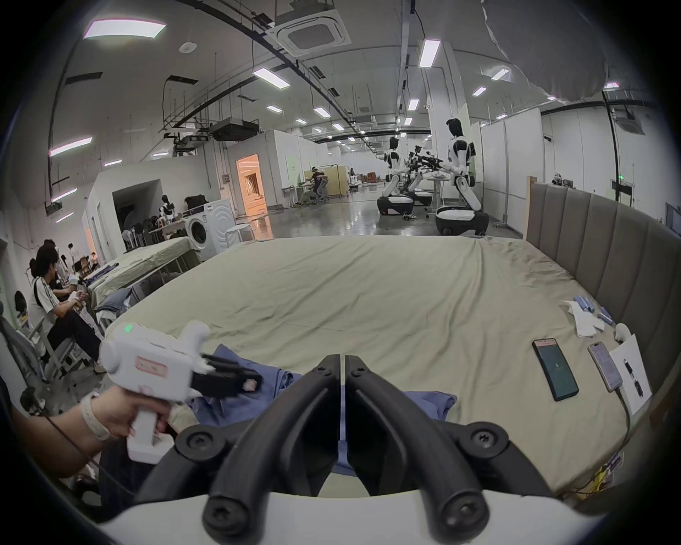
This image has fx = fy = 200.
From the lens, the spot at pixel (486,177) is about 3.05 metres away.
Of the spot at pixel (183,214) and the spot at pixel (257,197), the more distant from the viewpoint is the spot at pixel (257,197).
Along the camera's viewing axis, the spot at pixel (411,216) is 3.52 metres out.
